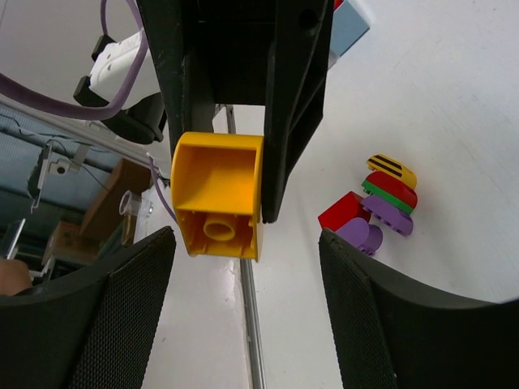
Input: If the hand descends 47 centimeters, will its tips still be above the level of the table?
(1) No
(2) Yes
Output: 1
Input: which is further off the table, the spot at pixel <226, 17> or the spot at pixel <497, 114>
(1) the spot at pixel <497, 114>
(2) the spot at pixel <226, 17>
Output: 2
